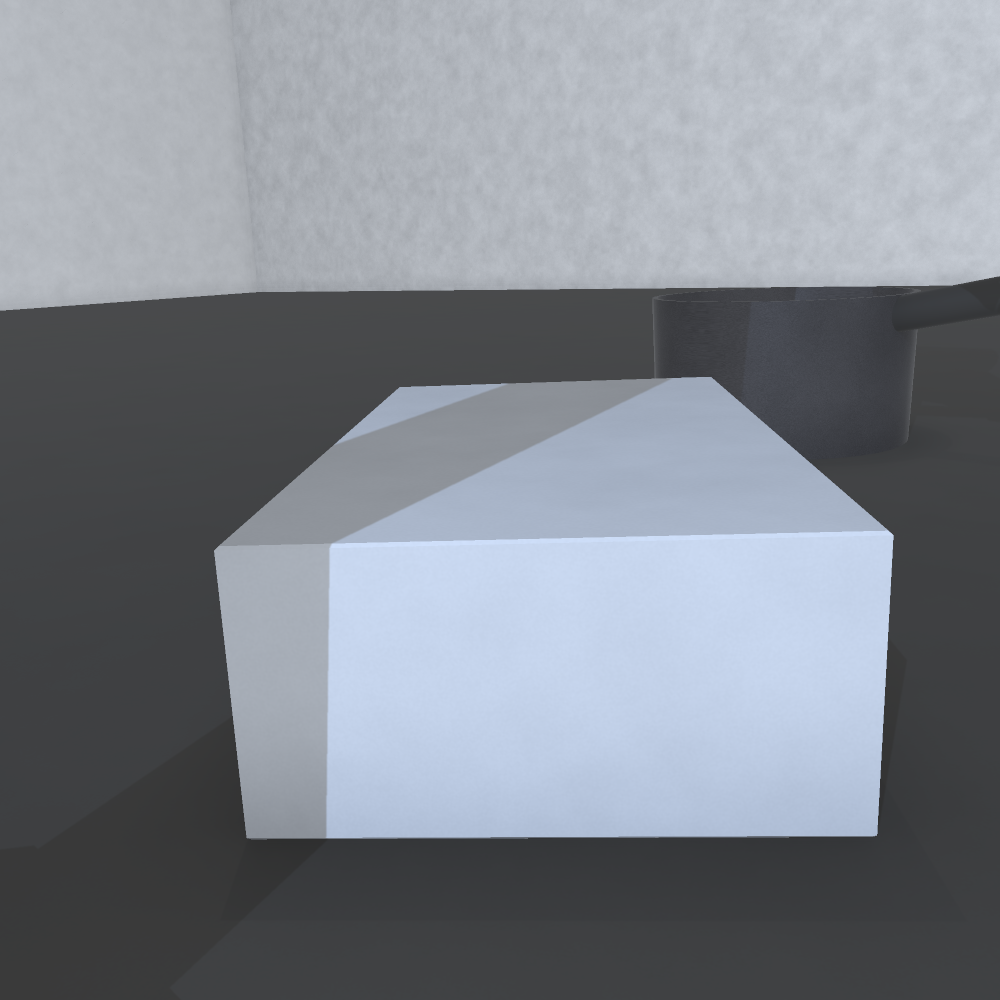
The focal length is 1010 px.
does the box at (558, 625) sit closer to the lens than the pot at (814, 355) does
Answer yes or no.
yes
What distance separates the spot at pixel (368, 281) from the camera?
Estimated at 373.2cm.
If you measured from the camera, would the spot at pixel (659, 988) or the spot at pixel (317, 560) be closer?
The spot at pixel (659, 988) sits closer.
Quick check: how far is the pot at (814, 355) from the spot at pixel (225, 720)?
~42.7cm
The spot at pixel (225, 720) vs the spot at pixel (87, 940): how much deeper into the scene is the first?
Estimated 9.5cm.
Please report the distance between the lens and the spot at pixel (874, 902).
Approximately 20.5cm.
